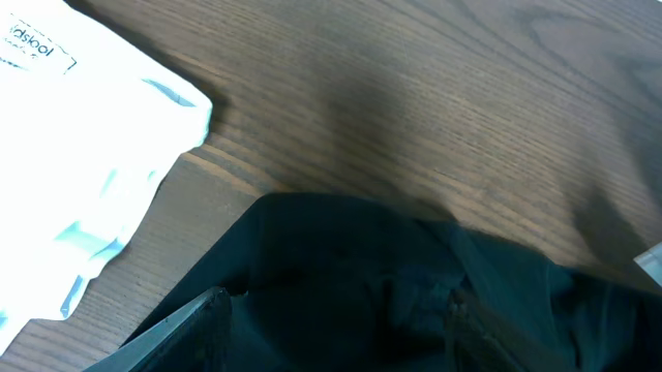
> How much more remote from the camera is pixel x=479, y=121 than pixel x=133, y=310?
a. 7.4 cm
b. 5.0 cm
a. 7.4 cm
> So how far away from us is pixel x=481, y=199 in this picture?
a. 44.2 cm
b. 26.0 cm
b. 26.0 cm
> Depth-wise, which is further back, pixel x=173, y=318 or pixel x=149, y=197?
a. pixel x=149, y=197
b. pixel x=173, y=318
a. pixel x=149, y=197
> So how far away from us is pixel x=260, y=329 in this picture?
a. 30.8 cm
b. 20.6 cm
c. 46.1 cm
b. 20.6 cm
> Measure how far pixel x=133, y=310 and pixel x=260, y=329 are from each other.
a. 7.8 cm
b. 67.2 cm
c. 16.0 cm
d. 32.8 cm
a. 7.8 cm
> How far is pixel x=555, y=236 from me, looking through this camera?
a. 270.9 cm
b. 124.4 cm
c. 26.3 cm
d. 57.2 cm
c. 26.3 cm
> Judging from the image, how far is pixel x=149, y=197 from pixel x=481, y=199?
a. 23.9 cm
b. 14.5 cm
a. 23.9 cm
